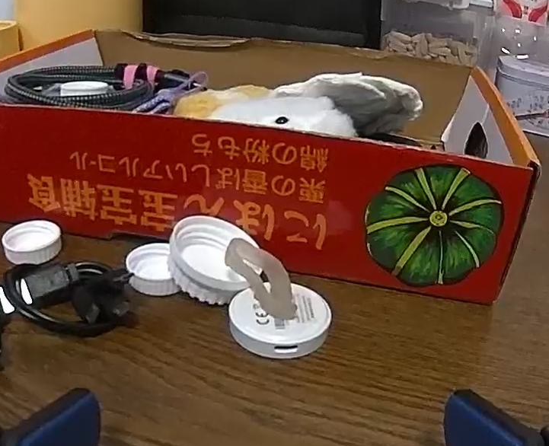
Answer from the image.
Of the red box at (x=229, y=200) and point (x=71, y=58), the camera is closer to the red box at (x=229, y=200).
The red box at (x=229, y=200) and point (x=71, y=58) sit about 26 cm from each other.
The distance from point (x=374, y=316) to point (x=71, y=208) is 16 cm.
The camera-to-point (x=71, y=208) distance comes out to 27 cm.
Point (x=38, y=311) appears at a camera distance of 21 cm.
